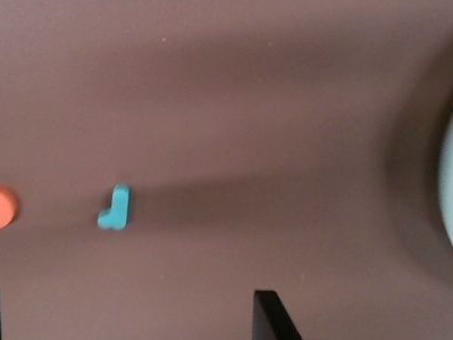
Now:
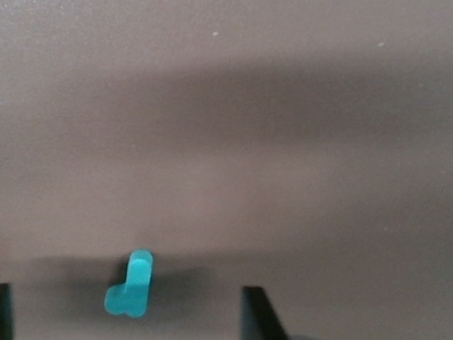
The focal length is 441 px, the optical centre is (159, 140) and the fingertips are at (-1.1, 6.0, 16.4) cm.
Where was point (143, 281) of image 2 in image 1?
[123, 205]
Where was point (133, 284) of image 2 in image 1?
[116, 208]
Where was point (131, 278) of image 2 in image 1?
[115, 204]
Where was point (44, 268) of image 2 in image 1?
[55, 199]
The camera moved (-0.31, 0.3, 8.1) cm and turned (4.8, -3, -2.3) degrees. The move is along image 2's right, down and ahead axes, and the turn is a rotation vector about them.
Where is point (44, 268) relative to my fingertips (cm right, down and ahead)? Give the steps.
Match in image 1: (55, 199)
Lens distortion: small
With the camera's turn undone = (55, 199) rotated by (-4.8, 3, 2.3) degrees = (75, 232)
Disparity in y = 232 - 268 = -36 px
Pixels from centre = 232 - 140 = 92 px
Depth = (focal length * move down - pixels from centre * move ahead) / disparity = (441 * 0.3 - 92 * 8.1) / (-36) = (132.3 - 745.2) / (-36) = -612.9 / (-36) = 17.0 cm
Right of the camera = (x - centre x) * depth / focal length = (44 - 159) * 17.0 / 441 = -4.4 cm
Down from the camera = (y - centre y) * depth / focal length = (268 - 140) * 17.0 / 441 = 4.9 cm
From the fingertips = (right, down, depth) - fingertips = (-4.4, 4.9, 17.0) - (-1.1, 6.0, 16.4) = (-3.3, -1.1, 0.6) cm
Between the fingers? maybe
